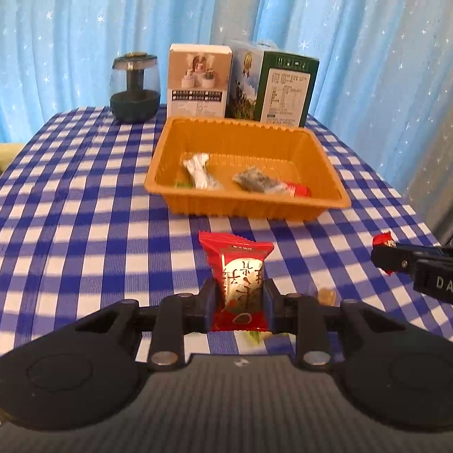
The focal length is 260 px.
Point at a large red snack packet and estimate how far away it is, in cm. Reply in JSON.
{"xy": [235, 258], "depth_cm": 14.9}
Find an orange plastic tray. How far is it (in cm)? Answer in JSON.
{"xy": [291, 154], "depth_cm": 49.0}
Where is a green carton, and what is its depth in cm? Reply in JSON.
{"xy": [271, 82], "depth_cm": 45.6}
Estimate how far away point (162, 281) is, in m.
0.28
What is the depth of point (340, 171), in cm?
50.7
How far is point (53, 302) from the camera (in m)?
0.23
